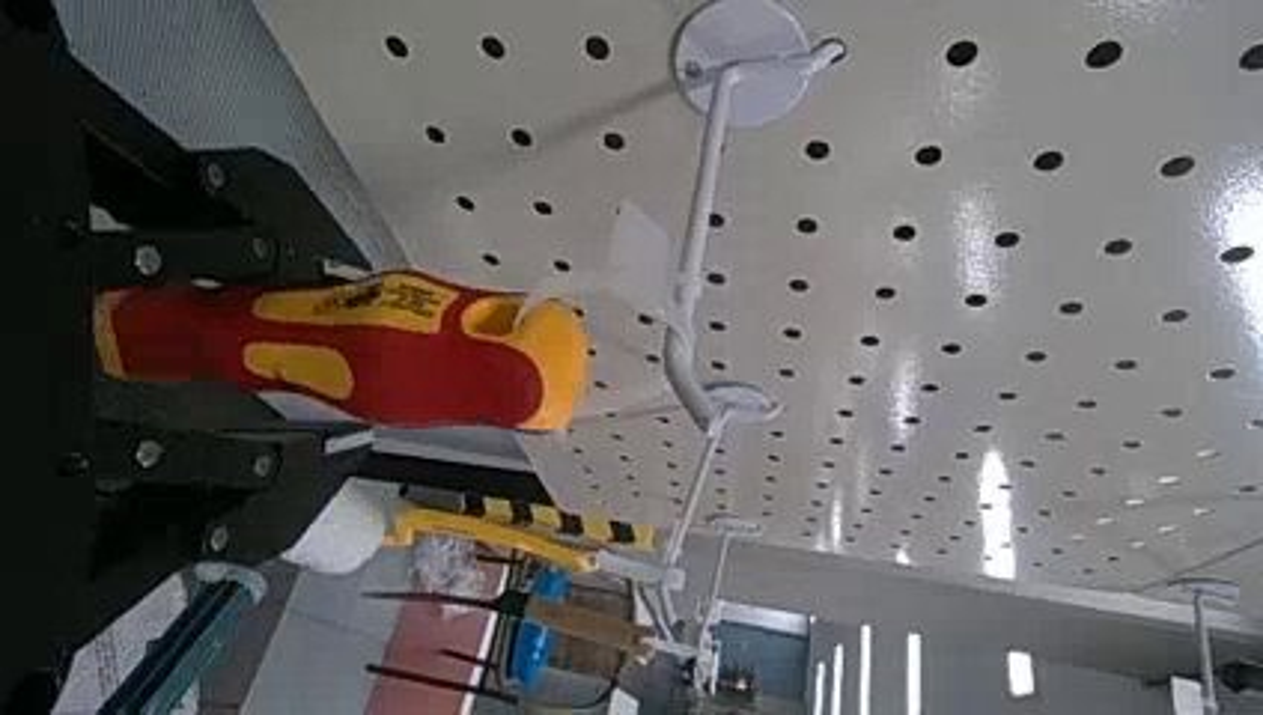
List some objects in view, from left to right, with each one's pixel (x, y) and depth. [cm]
- yellow tool: [418, 519], 29.1 cm
- clear plastic bag: [442, 564], 263.5 cm
- blue plastic object: [531, 647], 207.5 cm

